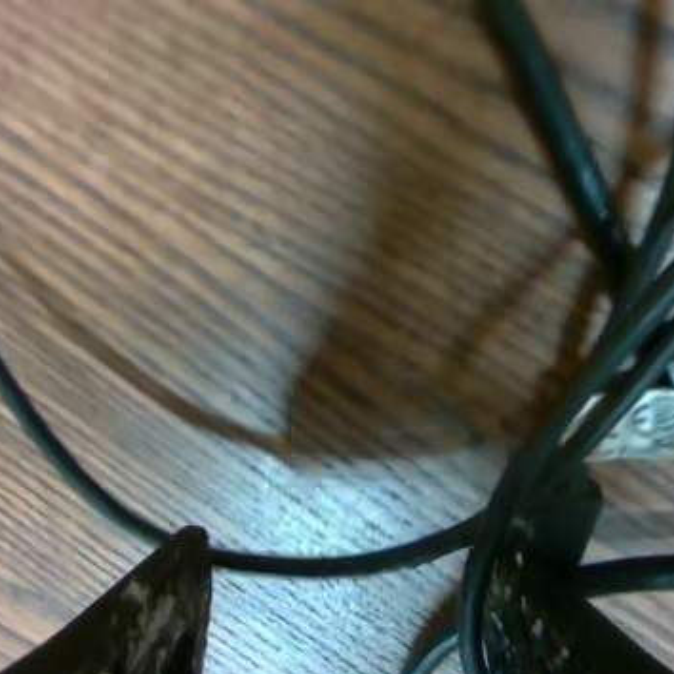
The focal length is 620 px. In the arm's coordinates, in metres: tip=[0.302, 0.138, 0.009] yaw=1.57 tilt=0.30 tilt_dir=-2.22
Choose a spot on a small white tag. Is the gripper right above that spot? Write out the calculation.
Small white tag: pixel (667, 429)
Where the gripper would land: (370, 509)
Error right in the picture ~ 0.045 m
Error up in the picture ~ 0.023 m
Picture right, in the arm's axes = (cos(yaw), sin(yaw)) = (cos(1.57), sin(1.57)) = (0.001, 1.000)
Picture up, in the arm's axes = (-sin(yaw), cos(yaw)) = (-1.000, 0.001)
Move = error right * picture right + error up * picture up = 0.045 * (0.001, 1.000) + 0.023 * (-1.000, 0.001) = (-0.023, 0.045) m
New position = tip + move = (0.302, 0.138) + (-0.023, 0.045) = (0.279, 0.183) m
Length of the move = sqrt((-0.023)**2 + 0.045**2) = 0.051 m
Lined up (within 0.02 m)? 0.051 >= 0.02, so no
